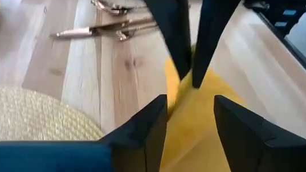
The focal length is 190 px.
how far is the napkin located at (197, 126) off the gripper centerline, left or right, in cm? My estimate is 1.5 centimeters to the right.
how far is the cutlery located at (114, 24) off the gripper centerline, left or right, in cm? My estimate is 11.5 centimeters to the left.
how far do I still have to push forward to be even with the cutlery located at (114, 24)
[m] Around 0.227 meters to go.
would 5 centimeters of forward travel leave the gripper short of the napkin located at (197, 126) yes
